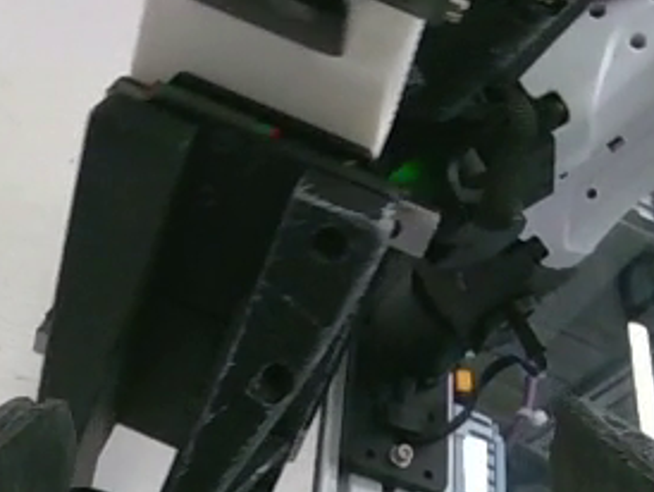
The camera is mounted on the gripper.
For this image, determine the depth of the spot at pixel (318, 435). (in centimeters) It's roughly 54.1 cm from the lens.
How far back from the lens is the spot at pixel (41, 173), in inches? 21.7 in or so.
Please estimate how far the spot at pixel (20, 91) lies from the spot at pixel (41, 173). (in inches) Around 2.5 in, point to point.
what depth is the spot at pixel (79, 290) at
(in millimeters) Its depth is about 202 mm.
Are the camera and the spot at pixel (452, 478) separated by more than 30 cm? yes
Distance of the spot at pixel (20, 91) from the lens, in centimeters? 58.0 cm from the camera.
